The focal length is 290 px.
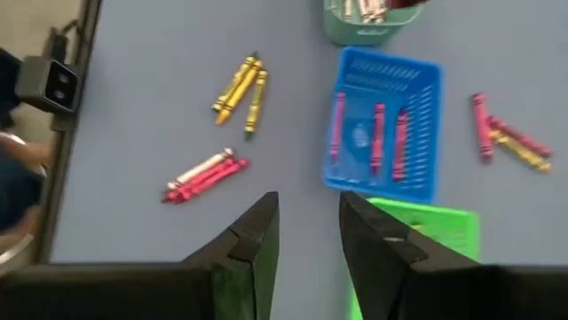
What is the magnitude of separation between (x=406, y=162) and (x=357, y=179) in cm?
6.0

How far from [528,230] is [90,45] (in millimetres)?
571

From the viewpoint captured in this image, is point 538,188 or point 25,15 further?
point 25,15

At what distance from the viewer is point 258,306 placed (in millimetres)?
65

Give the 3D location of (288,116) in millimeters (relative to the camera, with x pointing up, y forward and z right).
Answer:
(51, 346, 8)

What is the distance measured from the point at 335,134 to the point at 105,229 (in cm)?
26.6

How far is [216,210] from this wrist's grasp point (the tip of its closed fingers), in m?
0.228

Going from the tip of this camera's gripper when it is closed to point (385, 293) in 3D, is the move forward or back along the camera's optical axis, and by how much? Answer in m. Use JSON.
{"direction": "back", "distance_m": 0.039}

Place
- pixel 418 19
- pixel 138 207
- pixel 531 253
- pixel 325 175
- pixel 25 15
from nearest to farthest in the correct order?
pixel 325 175 < pixel 138 207 < pixel 531 253 < pixel 418 19 < pixel 25 15

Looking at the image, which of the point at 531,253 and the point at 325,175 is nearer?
the point at 325,175

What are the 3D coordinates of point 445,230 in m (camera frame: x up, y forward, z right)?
(-0.077, 0.305, 0.175)

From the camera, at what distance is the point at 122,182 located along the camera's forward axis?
0.317 m

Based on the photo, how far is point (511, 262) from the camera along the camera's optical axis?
1.092 ft

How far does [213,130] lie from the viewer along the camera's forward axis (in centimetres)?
33.5

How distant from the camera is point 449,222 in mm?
300

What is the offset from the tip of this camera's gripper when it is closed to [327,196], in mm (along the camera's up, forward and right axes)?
(-24, 222, 42)

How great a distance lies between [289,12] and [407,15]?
0.471 ft

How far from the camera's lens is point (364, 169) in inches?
13.30

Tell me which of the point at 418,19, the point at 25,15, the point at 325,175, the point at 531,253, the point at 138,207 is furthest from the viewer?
the point at 25,15

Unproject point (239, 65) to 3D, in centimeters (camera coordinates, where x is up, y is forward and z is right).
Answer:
(11.4, 35.3, -5.2)

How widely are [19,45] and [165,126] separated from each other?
1.230 m

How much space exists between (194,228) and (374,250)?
0.891 ft

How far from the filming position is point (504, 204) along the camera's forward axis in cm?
34.5

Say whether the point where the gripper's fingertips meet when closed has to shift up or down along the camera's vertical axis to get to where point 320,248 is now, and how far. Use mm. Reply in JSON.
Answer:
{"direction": "down", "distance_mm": 81}

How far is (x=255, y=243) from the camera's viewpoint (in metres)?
0.066

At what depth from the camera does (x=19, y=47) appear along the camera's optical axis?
3.606 ft

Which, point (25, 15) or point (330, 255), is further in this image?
point (25, 15)
